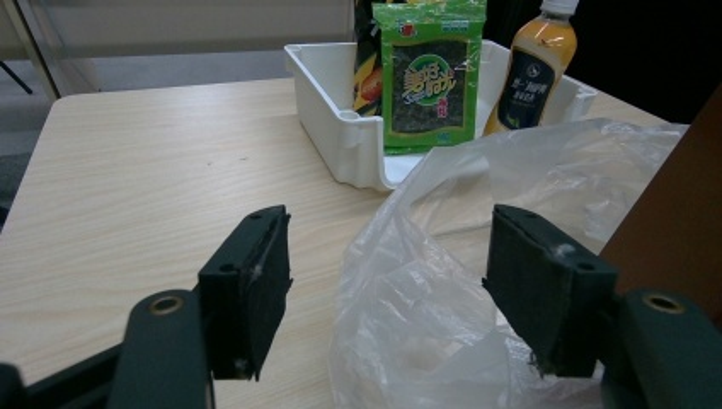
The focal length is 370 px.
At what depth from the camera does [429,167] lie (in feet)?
0.697

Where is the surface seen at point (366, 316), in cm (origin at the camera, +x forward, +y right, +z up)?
(17.2, 0.4, -5.2)

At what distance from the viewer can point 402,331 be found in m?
0.171

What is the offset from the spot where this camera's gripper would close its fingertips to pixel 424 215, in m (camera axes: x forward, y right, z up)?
(0.197, 0.044, -0.003)

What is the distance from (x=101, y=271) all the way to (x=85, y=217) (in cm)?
6.6

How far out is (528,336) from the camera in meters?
0.082

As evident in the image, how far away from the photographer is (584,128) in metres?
0.273

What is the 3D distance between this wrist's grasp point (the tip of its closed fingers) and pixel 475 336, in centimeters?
9.0

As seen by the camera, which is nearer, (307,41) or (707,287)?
(707,287)

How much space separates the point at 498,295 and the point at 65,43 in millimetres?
1701

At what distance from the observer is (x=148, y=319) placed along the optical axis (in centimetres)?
6.1

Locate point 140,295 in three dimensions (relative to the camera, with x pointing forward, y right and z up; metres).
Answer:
(0.241, -0.144, -0.060)

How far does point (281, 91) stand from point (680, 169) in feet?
1.556

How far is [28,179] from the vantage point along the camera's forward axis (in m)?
0.321

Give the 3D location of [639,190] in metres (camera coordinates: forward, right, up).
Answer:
(0.293, 0.225, 0.011)

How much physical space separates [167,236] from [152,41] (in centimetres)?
143.2

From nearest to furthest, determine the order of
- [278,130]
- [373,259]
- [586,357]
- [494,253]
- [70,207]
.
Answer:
[586,357]
[494,253]
[373,259]
[70,207]
[278,130]

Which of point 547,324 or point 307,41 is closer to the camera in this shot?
point 547,324

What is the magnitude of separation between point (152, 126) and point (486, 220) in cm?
36.7

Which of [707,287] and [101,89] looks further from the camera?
[101,89]

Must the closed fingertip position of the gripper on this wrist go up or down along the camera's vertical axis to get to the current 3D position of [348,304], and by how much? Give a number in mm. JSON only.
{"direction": "down", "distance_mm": 40}

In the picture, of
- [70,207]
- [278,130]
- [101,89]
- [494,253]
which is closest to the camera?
[494,253]

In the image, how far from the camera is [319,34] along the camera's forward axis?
5.487ft

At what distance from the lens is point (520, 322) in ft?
0.279

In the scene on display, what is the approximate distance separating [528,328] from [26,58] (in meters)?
1.745

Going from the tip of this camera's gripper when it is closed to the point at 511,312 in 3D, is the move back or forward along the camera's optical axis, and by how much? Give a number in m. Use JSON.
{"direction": "back", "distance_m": 0.023}

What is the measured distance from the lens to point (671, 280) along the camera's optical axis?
130 millimetres
